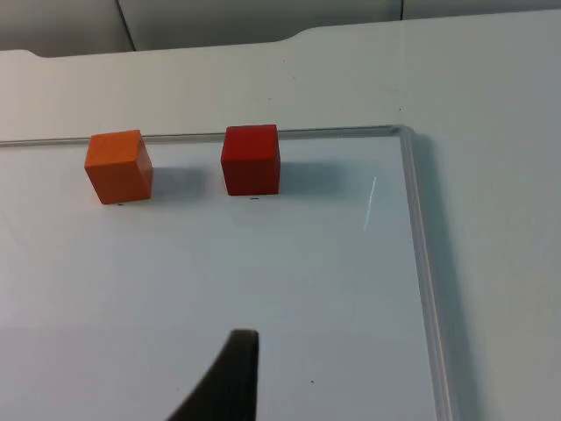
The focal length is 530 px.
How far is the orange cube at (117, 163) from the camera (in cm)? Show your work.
Actual size: about 6.6 cm
Edge pixels: (114, 134), (123, 201)
Size in the image = sqrt((123 - 114)^2 + (201 - 134)^2) = 68 px
Distance = focal length * actual size / size in the image = 530 * 6.6 / 68 = 51.4 cm
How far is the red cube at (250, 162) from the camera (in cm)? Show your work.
Actual size: about 6.6 cm
Edge pixels: (249, 126), (252, 195)
Size in the image = sqrt((252 - 249)^2 + (195 - 126)^2) = 69 px
Distance = focal length * actual size / size in the image = 530 * 6.6 / 69 = 50.7 cm
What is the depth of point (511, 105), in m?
0.582
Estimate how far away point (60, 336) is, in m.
0.442
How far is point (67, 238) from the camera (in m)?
0.514
